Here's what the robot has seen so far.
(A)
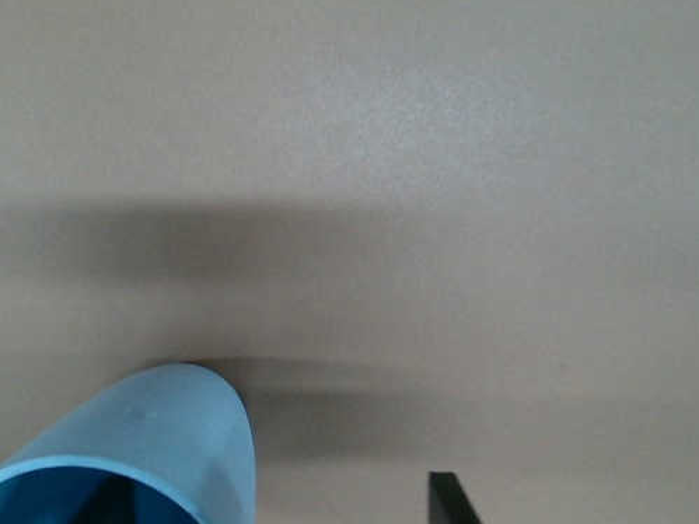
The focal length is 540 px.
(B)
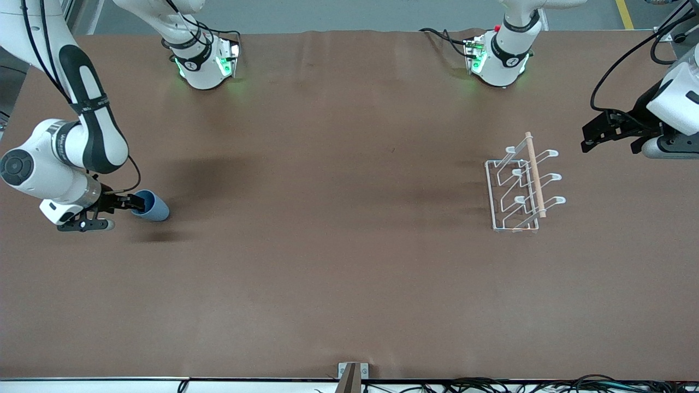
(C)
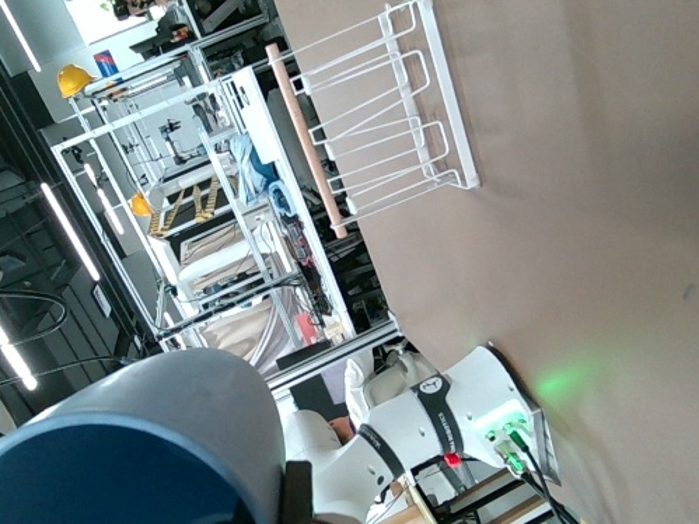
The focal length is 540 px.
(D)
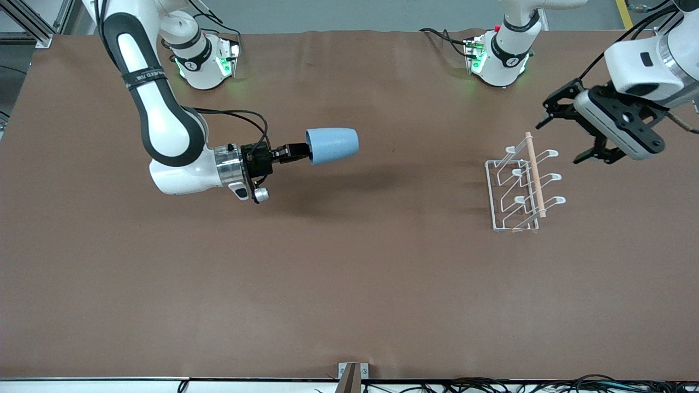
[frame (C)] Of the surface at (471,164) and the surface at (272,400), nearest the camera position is the surface at (272,400).
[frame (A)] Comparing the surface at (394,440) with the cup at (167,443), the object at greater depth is the surface at (394,440).
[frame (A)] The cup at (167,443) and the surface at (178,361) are 3 inches apart.
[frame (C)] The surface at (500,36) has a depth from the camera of 21 inches.
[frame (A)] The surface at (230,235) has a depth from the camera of 8 inches.
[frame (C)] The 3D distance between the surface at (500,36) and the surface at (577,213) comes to 7 inches.
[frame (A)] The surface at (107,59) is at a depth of 8 inches.
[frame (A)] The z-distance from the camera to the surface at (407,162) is 8 inches.
